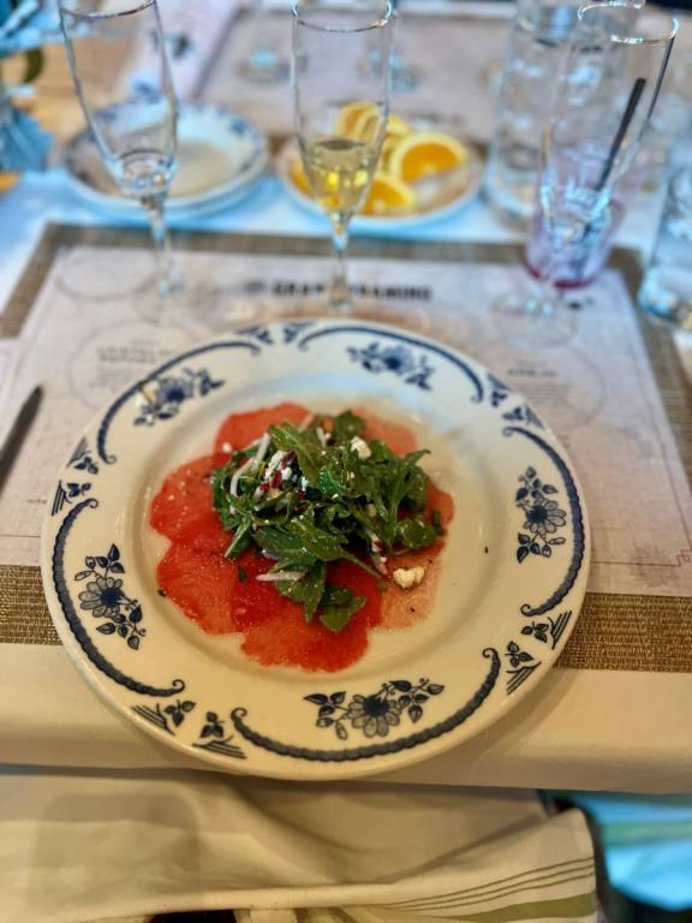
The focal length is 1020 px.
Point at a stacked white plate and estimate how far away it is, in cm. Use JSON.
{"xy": [200, 164], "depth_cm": 83.2}
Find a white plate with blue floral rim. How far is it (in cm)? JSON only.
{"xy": [398, 666], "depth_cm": 51.4}
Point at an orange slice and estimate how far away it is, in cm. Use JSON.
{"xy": [427, 155], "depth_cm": 79.8}
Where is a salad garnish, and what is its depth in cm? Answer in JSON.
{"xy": [324, 511], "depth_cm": 54.6}
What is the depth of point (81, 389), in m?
0.660
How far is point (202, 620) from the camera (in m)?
0.536
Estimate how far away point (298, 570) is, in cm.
53.8
